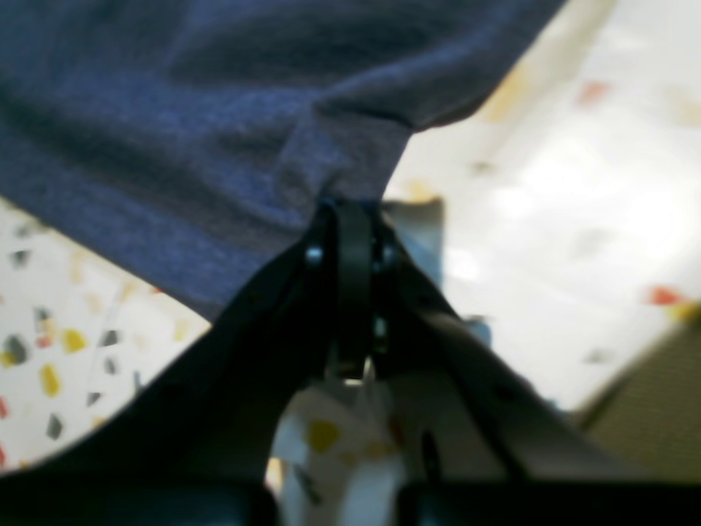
Prompt: Depth check: is the surface at (116, 329) in front of the surface at (493, 207) from the camera's point of view?
Response: no

Prompt: Estimate, in the real 3D scene, the distance from the surface at (615, 58) to the surface at (430, 98). Give it in millimetres. Leave out the unit.
Response: 41

Prompt: Which is nearer to the camera, would you say: the surface at (180, 121) or the surface at (4, 228)?
Response: surface at (180, 121)

Prompt: What depth does the camera see the surface at (615, 58) at? Give it in millimetres. Leave out the unit.
Response: 89

Prompt: Give me the range from the camera to the surface at (430, 98). Give it in millimetres. Leave out the unit.
Response: 100

